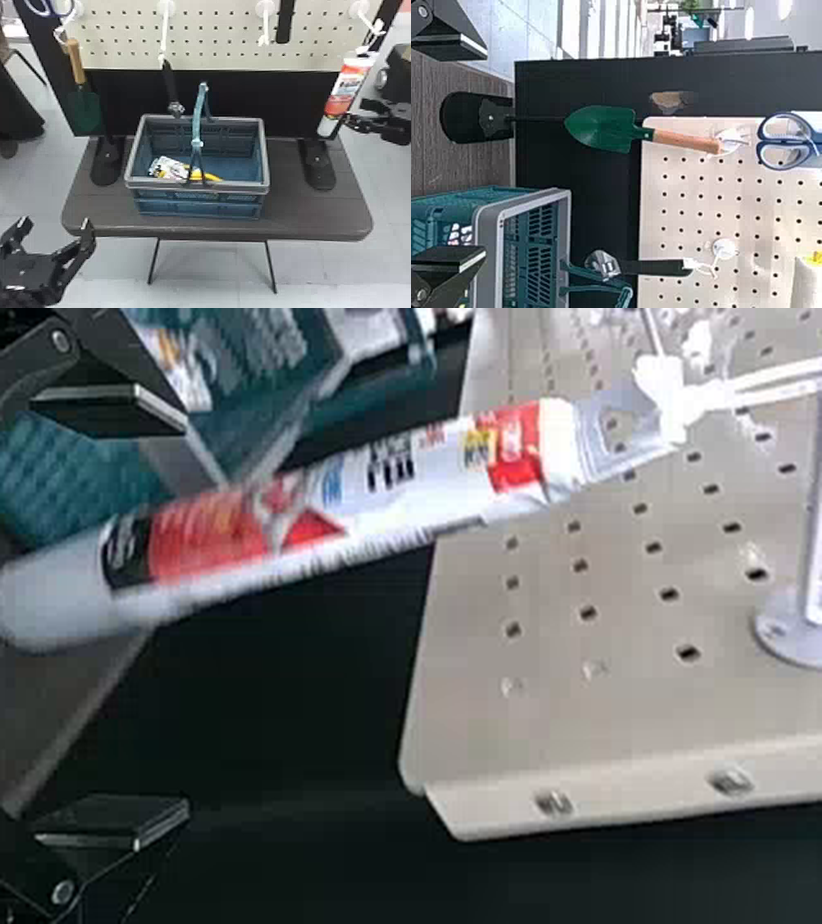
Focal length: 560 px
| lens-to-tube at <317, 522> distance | 13.5cm. |
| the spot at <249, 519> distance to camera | 14.6cm. |
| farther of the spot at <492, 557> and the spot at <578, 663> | The spot at <492, 557>. |
